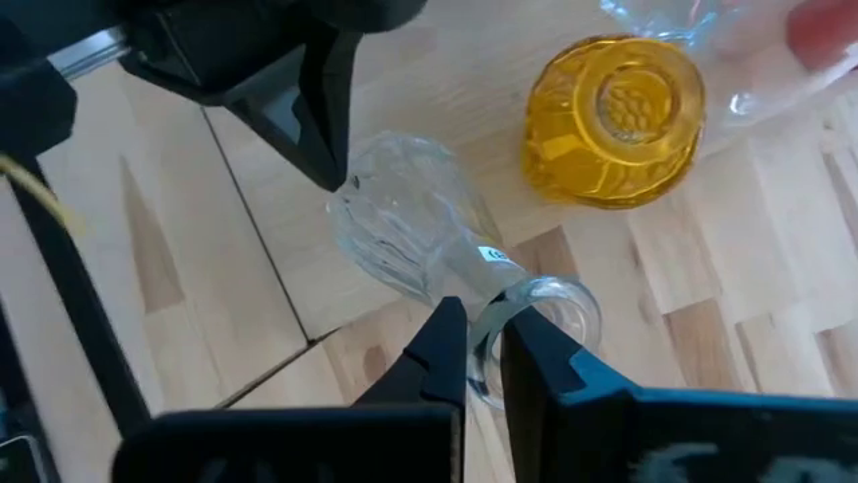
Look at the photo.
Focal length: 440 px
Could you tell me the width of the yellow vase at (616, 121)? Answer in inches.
2.6 in wide.
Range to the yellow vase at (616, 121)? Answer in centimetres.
Approximately 15.8 cm.
